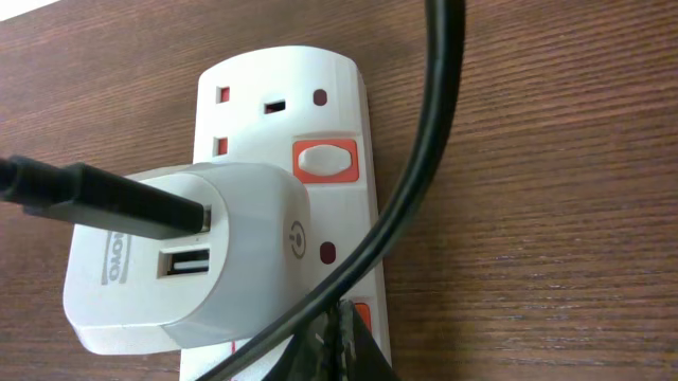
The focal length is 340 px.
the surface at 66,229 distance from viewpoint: 18 centimetres
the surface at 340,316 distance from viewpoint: 8 centimetres
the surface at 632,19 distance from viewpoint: 13 centimetres
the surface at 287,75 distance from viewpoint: 13 centimetres
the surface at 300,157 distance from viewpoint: 12 centimetres
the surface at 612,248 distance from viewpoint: 11 centimetres
